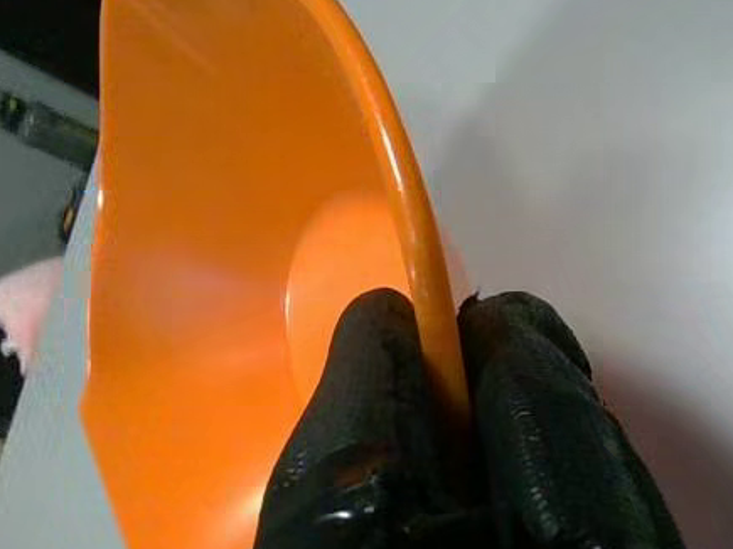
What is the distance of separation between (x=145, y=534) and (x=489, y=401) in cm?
17.0

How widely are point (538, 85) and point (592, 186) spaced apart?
0.171 feet

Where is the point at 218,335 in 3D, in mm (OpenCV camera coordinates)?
(-47, 20, 217)

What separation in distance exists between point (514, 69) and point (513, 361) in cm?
19.4

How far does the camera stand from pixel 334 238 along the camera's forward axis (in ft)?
0.601

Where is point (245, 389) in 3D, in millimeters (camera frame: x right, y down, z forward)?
(-38, 36, 216)

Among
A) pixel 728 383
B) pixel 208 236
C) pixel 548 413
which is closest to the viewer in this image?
pixel 548 413

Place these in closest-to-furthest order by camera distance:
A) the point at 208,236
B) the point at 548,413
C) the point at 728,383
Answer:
1. the point at 548,413
2. the point at 728,383
3. the point at 208,236

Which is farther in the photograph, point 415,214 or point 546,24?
point 546,24

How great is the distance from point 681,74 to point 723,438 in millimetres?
99

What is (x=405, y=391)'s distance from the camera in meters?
0.069

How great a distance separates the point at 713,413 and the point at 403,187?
113 millimetres

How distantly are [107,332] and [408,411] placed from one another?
0.561ft

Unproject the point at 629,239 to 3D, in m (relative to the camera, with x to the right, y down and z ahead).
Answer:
(0.071, -0.009, 0.181)

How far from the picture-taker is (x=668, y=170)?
0.177 m

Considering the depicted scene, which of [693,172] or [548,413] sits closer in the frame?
[548,413]

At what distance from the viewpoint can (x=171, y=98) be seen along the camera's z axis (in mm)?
172

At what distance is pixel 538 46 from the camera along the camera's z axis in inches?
9.33

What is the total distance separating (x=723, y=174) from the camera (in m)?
0.164

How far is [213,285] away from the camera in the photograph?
0.213 m

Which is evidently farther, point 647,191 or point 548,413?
point 647,191

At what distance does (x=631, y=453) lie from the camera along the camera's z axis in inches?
2.49

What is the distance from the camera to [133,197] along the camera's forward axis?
199 mm
